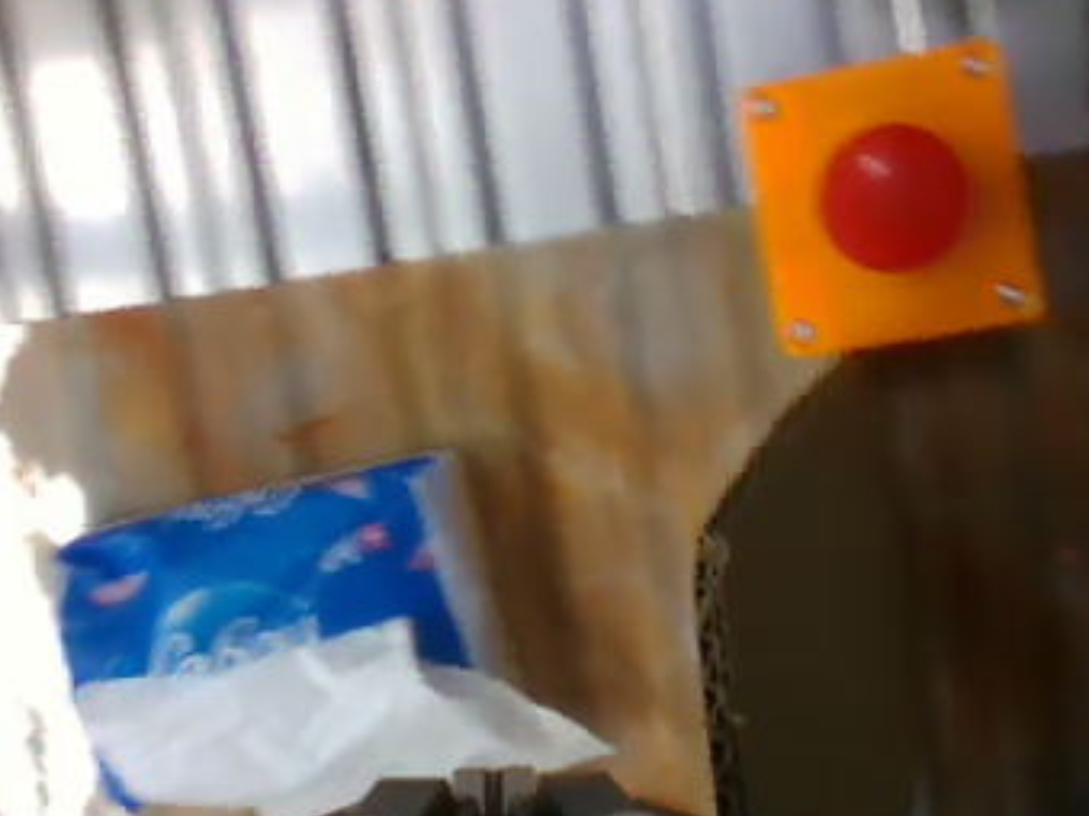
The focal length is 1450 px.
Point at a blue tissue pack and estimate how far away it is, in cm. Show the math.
Pixel: (236, 579)
Edges: (67, 577), (477, 561)
Size in pixels = sqrt((477 - 67)^2 + (577 - 561)^2) = 410 px
Physical size: about 14.1 cm
Depth = focal length * physical size / size in pixels = 1450 * 14.1 / 410 = 49.9 cm
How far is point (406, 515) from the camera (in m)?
0.461
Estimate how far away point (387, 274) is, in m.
0.495
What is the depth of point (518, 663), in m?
0.506
